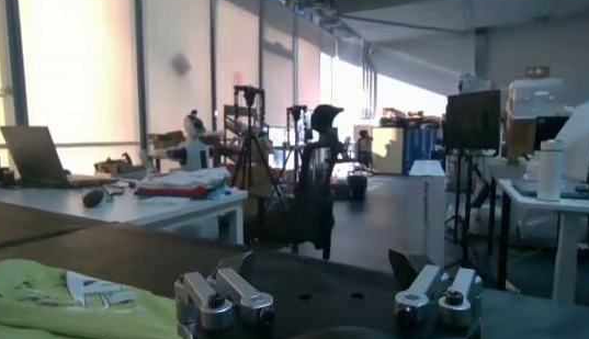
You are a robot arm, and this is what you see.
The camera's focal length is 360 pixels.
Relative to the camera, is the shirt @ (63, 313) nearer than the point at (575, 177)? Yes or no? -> yes
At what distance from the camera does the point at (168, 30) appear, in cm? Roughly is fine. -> 443 centimeters
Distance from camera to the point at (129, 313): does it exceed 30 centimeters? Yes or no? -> yes
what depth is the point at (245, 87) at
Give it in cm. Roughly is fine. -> 297 centimeters
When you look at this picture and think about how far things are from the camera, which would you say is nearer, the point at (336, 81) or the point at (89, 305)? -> the point at (89, 305)
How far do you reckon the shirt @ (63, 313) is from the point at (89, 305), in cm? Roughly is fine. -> 3 centimeters
